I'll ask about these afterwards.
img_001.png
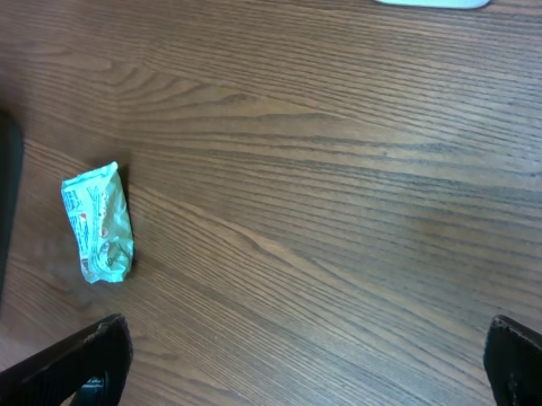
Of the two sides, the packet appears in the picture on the left.
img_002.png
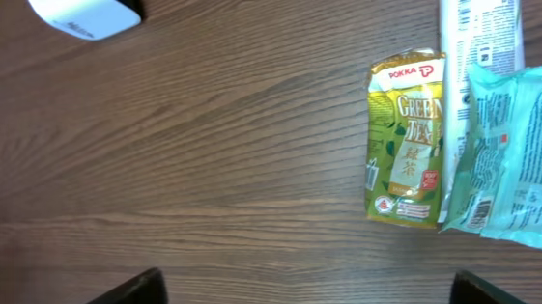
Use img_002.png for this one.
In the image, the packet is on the right.
